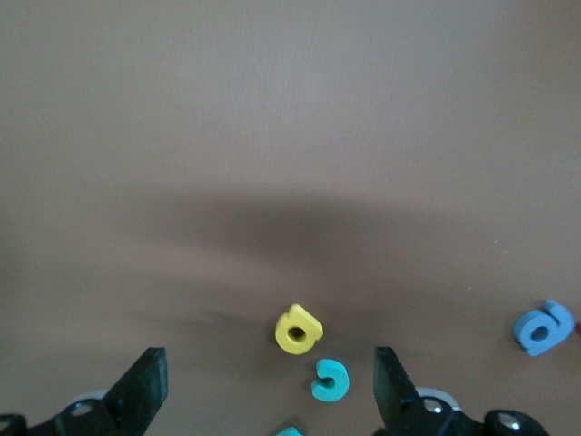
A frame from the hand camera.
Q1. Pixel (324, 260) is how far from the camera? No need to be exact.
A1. approximately 21 centimeters

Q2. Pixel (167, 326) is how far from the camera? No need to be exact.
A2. approximately 22 centimeters

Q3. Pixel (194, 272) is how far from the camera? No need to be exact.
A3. approximately 21 centimeters

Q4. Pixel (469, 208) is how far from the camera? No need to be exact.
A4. approximately 21 centimeters

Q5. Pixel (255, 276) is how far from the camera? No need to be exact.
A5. approximately 21 centimeters

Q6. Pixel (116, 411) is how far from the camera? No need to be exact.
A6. approximately 11 centimeters

